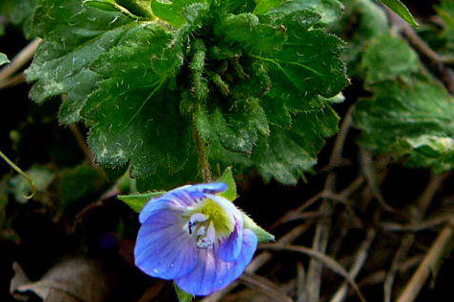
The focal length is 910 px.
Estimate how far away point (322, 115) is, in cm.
8.3
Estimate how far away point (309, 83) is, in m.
0.076
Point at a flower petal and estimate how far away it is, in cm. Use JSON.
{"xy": [180, 197], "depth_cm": 6.9}
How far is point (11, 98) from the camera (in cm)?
10.3
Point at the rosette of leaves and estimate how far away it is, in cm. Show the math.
Pixel: (193, 55)
Edges: (43, 46), (343, 66)
Apparent size = √((343 - 43)² + (66 - 46)²) = 301 px
True size ≈ 2.5 cm
Depth = focal length × true size / apparent size = 910 × 2.5 / 301 = 7.6 cm
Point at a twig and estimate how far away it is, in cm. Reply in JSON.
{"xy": [324, 223], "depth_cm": 10.0}
